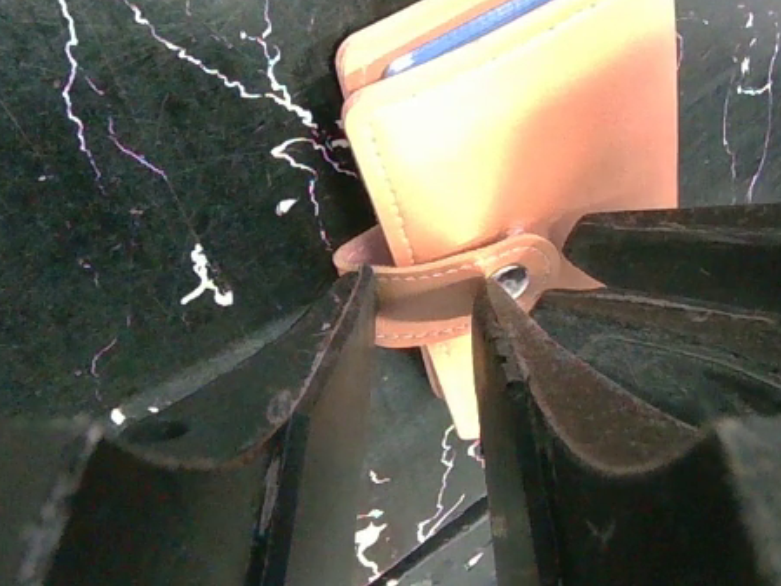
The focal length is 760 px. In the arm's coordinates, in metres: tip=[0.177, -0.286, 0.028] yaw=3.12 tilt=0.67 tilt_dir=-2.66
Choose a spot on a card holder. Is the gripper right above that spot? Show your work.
Card holder: at (512, 138)
Going straight down, the gripper lands at: (418, 286)
Error right in the picture ~ 0.017 m
Error up in the picture ~ 0.029 m
Picture right, in the arm's axes = (cos(yaw), sin(yaw)) = (cos(3.12), sin(3.12)) = (-1.000, 0.022)
Picture up, in the arm's axes = (-sin(yaw), cos(yaw)) = (-0.022, -1.000)
Move = error right * picture right + error up * picture up = 0.017 * (-1.000, 0.022) + 0.029 * (-0.022, -1.000) = (-0.018, -0.029) m
New position = tip + move = (0.177, -0.286) + (-0.018, -0.029) = (0.159, -0.315) m
Length of the move = sqrt((-0.018)**2 + (-0.029)**2) = 0.034 m
Lined up (within 0.02 m)? 0.034 >= 0.02, so no
